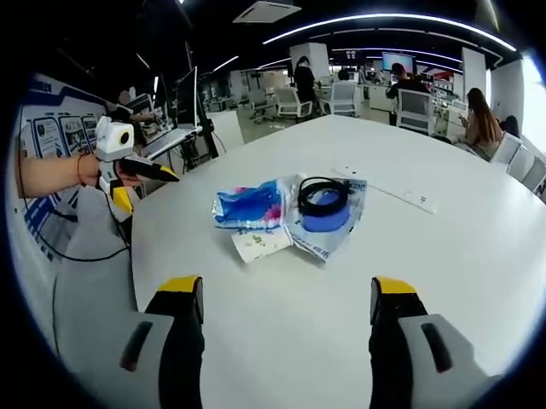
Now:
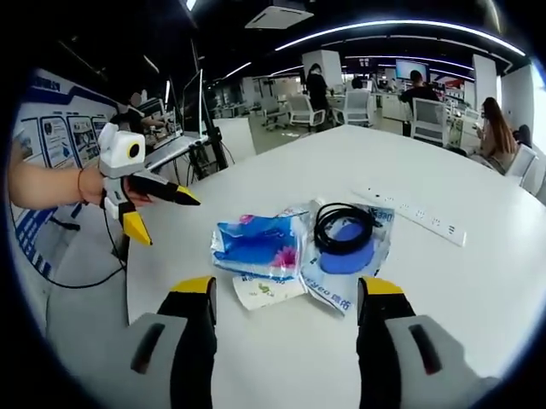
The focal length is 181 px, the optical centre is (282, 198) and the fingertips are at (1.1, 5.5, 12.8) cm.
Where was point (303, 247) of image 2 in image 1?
[287, 204]
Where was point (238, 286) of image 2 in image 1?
[236, 240]
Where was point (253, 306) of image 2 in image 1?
[249, 258]
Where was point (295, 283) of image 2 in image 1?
[282, 232]
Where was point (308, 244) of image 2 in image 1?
[292, 206]
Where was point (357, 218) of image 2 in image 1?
[334, 189]
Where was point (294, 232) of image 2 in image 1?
[279, 190]
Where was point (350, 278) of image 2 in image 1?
[329, 235]
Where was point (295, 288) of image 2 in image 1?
[282, 238]
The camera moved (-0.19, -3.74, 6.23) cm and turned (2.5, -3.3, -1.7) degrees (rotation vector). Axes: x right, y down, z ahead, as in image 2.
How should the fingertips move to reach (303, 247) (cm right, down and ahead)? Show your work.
Match in image 1: (287, 204)
Lens distortion: small
Corrected for the turn = (287, 204) rotated by (-2.5, 3.3, 1.7) degrees = (297, 212)
Disparity in y = 212 - 247 = -35 px
Pixels from centre = 212 - 198 = 14 px
Depth = (focal length * move down - pixels from centre * move ahead) / disparity = (181 * (-3.74) - 14 * 6.23) / (-35) = (-676.94 - 87.22) / (-35) = -764.16 / (-35) = 21.8 cm
Right of the camera ≈ 2.5 cm
Down from the camera ≈ 6.1 cm
From the fingertips = (right, down, depth) - fingertips = (2.5, 6.1, 21.8) - (1.1, 5.5, 12.8) = (1.4, 0.6, 9.0) cm
Between the fingers? no
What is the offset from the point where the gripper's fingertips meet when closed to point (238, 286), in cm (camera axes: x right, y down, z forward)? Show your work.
Match in image 1: (236, 240)
Lens distortion: too large to triangulate
Depth by eye ≈ 19.8 cm
Right of the camera ≈ -5.4 cm
Down from the camera ≈ 10.8 cm
From the fingertips = (right, down, depth) - fingertips = (-5.4, 10.8, 19.8) - (1.1, 5.5, 12.8) = (-6.5, 5.3, 7.0) cm
Between the fingers? no
